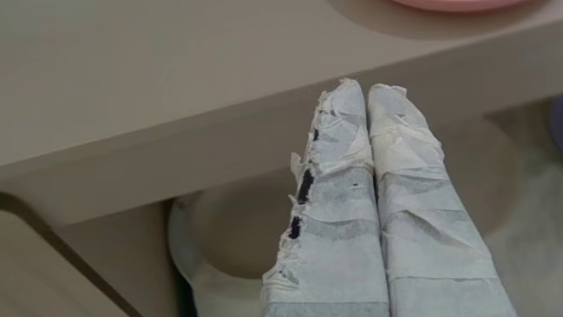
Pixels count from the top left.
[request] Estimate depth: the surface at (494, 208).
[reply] 75.7 cm.
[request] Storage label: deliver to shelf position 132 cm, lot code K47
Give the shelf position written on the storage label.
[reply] The shelf position on the label is 132 cm.
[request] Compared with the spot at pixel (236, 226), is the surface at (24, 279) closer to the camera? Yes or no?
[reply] Yes.
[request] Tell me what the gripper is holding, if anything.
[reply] The gripper does not appear to be holding anything.
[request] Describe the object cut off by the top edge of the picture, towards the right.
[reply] It is a pink object with a rounded edge, possibly a plate or bowl.
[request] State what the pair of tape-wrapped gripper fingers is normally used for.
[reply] They are normally used for grasping and moving objects.
